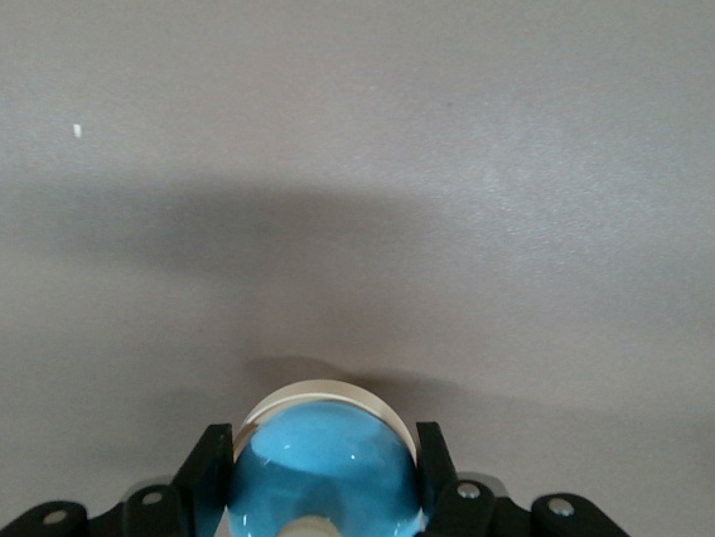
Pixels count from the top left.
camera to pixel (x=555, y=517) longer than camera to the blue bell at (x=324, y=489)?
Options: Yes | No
No
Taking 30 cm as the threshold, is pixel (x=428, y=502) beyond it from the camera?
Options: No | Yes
No
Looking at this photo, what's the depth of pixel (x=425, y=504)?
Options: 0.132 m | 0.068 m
0.132 m
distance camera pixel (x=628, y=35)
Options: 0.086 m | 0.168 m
0.168 m
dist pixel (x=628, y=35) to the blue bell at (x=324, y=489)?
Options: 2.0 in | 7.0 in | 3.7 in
7.0 in
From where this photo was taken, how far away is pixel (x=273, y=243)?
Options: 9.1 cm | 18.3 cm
18.3 cm
